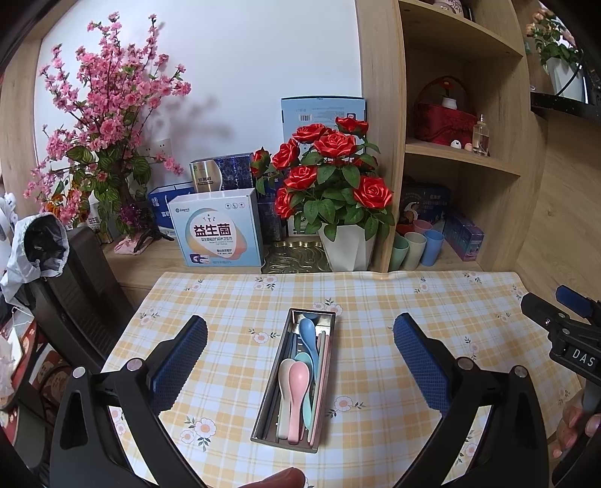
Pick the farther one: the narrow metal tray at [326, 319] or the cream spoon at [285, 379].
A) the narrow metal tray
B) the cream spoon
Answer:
A
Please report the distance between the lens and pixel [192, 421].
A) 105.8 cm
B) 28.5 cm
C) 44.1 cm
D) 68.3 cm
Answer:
B
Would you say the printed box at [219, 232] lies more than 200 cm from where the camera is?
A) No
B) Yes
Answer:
A
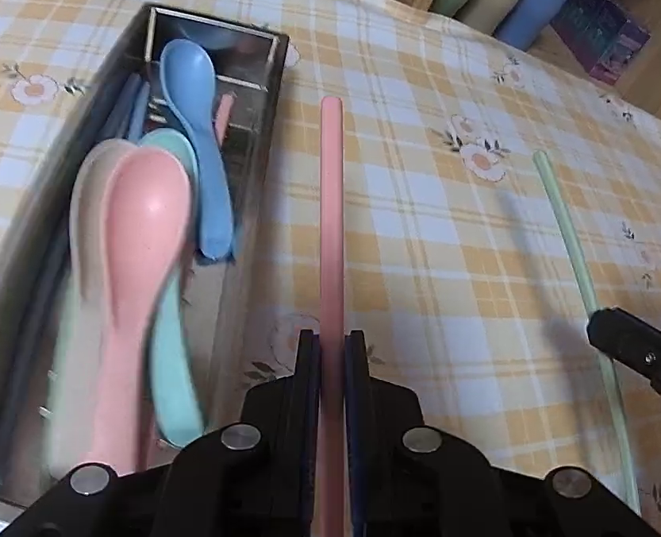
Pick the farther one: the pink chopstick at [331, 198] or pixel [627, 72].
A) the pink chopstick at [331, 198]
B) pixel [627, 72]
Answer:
B
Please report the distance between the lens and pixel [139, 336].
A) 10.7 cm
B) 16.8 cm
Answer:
B
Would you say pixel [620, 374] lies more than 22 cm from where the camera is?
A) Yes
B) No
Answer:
A
